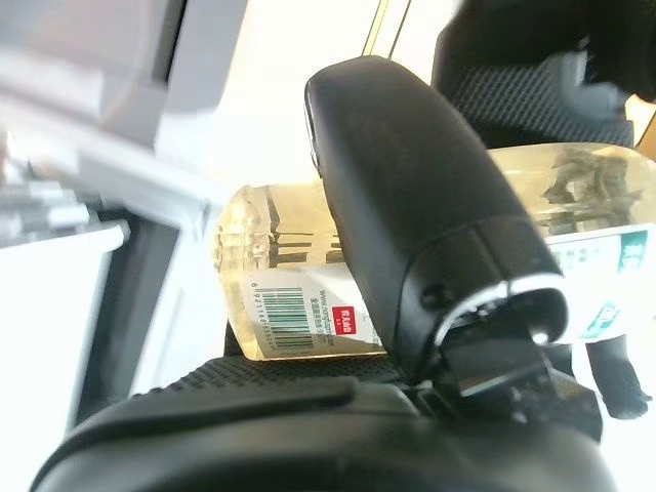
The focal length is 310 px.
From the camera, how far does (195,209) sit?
259 mm

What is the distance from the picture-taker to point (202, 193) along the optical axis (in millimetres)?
260

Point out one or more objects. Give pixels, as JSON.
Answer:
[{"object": "labelled bottle", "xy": [278, 297]}]
